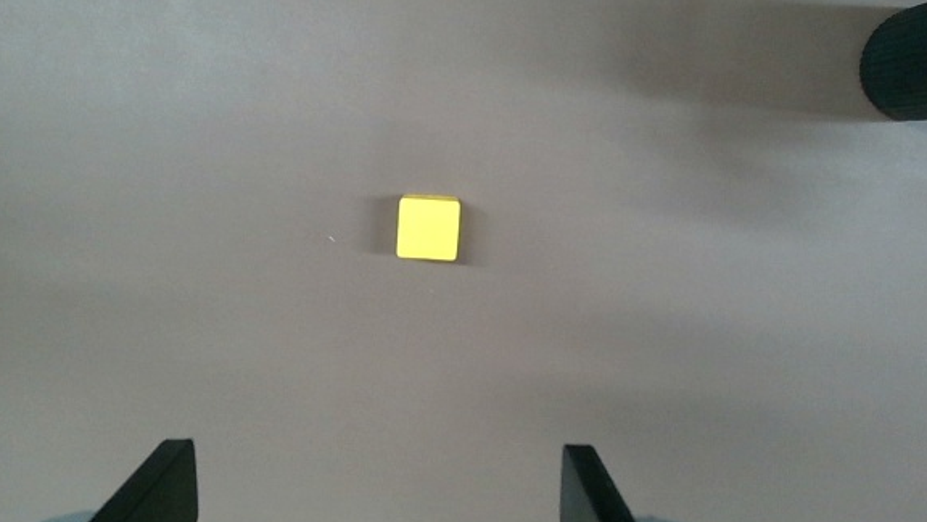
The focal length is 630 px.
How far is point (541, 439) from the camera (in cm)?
59.2
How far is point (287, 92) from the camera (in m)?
0.55
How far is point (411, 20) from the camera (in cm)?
54.1
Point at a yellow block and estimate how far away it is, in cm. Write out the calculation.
Position in the image: (430, 218)
Edges: (426, 258), (430, 195)
Size in pixels = sqrt((430 - 426)**2 + (258 - 195)**2) = 63 px
Physical size ~ 5.2 cm
Distance = focal length * physical size / size in pixels = 630 * 5.2 / 63 = 52.0 cm
